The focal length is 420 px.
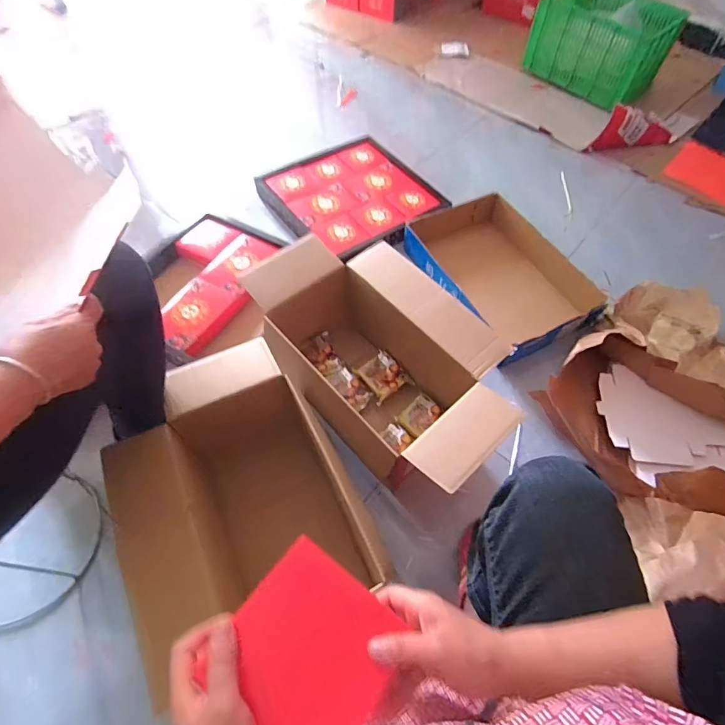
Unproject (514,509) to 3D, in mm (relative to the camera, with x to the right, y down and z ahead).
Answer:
(166, 160, 445)

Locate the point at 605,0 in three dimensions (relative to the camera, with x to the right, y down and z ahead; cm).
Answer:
(95.2, -141.0, 164.1)

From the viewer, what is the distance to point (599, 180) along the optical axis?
157.5 centimetres

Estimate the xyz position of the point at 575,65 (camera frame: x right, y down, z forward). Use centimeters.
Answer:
(85.3, -118.7, 168.1)

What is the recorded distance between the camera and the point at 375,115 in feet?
6.071

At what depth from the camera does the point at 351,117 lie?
1.918m

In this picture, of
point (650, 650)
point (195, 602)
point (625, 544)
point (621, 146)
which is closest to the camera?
point (650, 650)

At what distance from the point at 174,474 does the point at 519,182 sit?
4.725 feet

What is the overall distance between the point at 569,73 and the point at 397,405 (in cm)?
168.0

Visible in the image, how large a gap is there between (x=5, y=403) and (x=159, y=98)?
2450mm

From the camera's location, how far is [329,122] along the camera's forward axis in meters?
2.012

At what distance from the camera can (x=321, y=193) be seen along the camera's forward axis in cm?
131.2

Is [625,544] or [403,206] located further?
[403,206]

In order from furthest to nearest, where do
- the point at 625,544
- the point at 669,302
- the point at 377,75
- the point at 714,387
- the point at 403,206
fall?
the point at 377,75 > the point at 403,206 > the point at 669,302 > the point at 714,387 > the point at 625,544

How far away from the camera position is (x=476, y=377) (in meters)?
0.775

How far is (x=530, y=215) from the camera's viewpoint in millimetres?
1423

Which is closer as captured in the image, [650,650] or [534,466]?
[650,650]

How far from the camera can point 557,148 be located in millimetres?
1528

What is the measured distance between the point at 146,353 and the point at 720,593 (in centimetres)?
94.6

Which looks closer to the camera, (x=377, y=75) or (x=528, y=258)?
(x=528, y=258)

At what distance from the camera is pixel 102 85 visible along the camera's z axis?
7.130ft

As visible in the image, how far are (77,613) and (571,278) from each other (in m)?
1.296

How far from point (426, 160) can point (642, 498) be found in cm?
131.9
